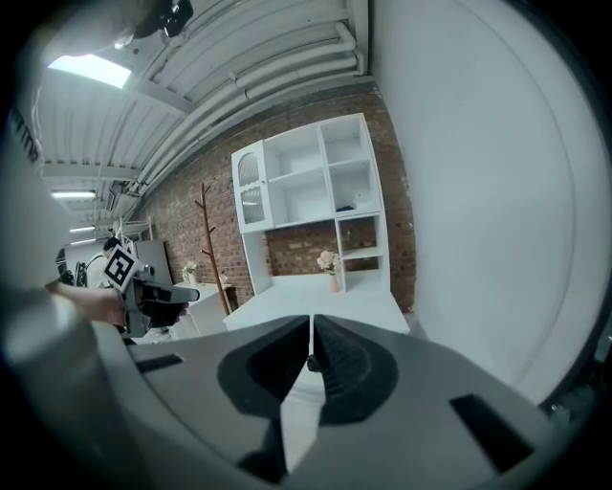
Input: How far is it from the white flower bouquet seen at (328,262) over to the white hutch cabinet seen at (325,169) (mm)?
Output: 567mm
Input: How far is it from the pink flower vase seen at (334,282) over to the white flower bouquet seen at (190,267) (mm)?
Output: Roughly 1776mm.
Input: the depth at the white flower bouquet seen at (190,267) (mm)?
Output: Its depth is about 1509mm.
